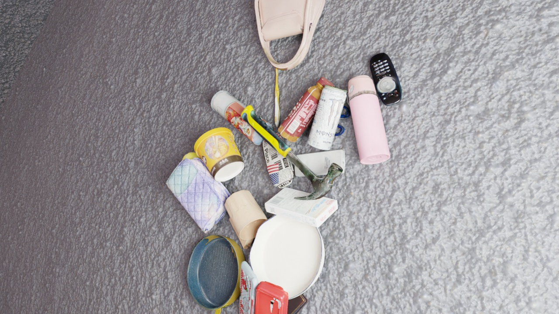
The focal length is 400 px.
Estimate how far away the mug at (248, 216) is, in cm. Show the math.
Edges: (227, 198), (251, 244)
Physical size parallel to the image plane: about 13.7 cm
Size in pixels = sqrt((251 - 227)^2 + (244 - 198)^2) = 52 px
Distance from the camera = focal length * physical size / size in pixels = 400 * 13.7 / 52 = 105.4 cm
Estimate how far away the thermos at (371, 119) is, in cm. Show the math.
Edges: (357, 76), (376, 163)
Physical size parallel to the image plane: about 20.3 cm
Size in pixels = sqrt((376 - 357)^2 + (163 - 76)^2) = 89 px
Distance from the camera = focal length * physical size / size in pixels = 400 * 20.3 / 89 = 91.2 cm
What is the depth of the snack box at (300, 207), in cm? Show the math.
Edges: (270, 198), (331, 214)
Physical size parallel to the image plane: about 15.0 cm
Size in pixels = sqrt((331 - 270)^2 + (214 - 198)^2) = 63 px
Distance from the camera = focal length * physical size / size in pixels = 400 * 15.0 / 63 = 95.2 cm
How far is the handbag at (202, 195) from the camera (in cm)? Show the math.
Edges: (178, 163), (221, 218)
Physical size parallel to the image plane: about 20.0 cm
Size in pixels = sqrt((221 - 178)^2 + (218 - 163)^2) = 70 px
Distance from the camera = focal length * physical size / size in pixels = 400 * 20.0 / 70 = 114.3 cm
